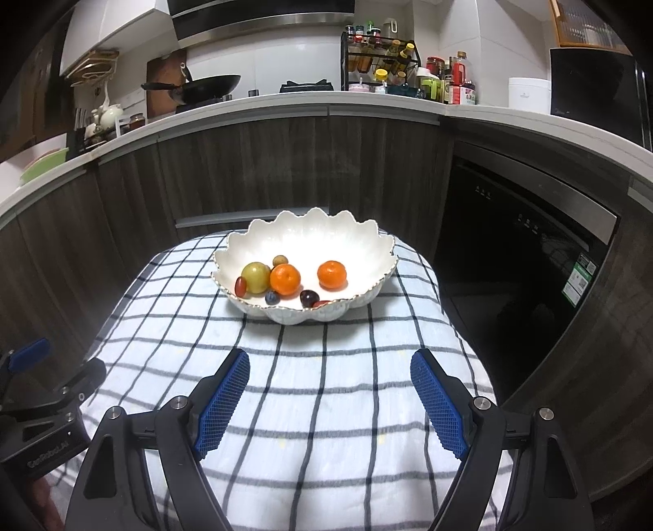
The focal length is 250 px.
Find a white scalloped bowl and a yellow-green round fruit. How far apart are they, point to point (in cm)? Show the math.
White scalloped bowl: at (311, 238), depth ≈ 48.6 cm
Yellow-green round fruit: at (257, 273), depth ≈ 36.0 cm
Offset across the image ≈ 10.1 cm
Depth offset = 48.6 − 36.0 = 12.6 cm
Distance = √(offset across the image² + depth offset²) = √(10.1² + 12.6²) = 16.1 cm
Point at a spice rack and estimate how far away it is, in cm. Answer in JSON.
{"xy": [347, 78], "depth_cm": 80.9}
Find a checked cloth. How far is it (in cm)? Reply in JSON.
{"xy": [329, 441], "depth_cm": 20.7}
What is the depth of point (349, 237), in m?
0.462
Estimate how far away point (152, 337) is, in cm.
30.6
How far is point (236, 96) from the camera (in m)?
0.964
